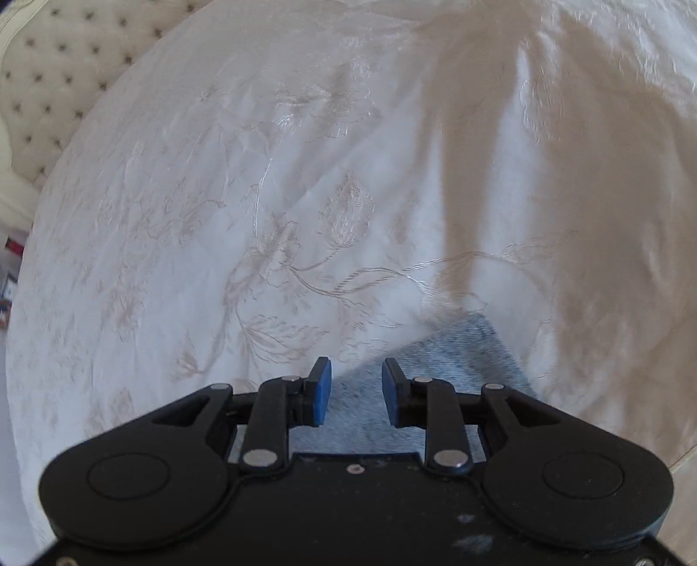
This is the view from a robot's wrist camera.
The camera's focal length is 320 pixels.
Which is the more faraway one, the point at 380,178 or the point at 506,197? point at 380,178
If you measured from the camera, how much farther would the point at 288,60 be than the pants at 461,361, in centimeters? Leave out the unit. 22.6
In terms of distance to the camera, which is greater: the point at 278,236 or the point at 280,126? point at 280,126
For this image, determine the depth of the point at 490,174. (in centimeters) Leave out the unit. 20.8
Along the viewing direction, how far away is the point at 543,192, in centimeters? Leave out the unit. 18.3
Give the 3D distance separating the point at 490,174 and the pants at 461,361. (in centimeters) Leave out the unit. 13.2
How far off is the point at 380,178 from the point at 278,236, in centimeters? Leave out the unit. 10.2
